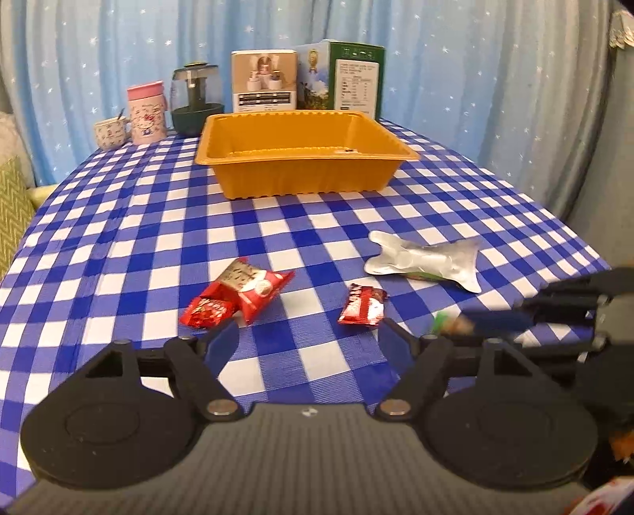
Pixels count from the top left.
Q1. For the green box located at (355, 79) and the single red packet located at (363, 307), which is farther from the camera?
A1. green box

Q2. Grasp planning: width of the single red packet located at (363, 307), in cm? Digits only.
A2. 3.0

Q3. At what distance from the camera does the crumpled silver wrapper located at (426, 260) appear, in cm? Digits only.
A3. 24.5

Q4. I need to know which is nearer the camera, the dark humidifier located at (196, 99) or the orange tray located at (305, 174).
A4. orange tray

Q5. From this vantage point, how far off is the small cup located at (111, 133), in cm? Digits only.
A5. 52.6

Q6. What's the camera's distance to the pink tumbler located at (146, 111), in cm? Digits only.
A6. 52.9

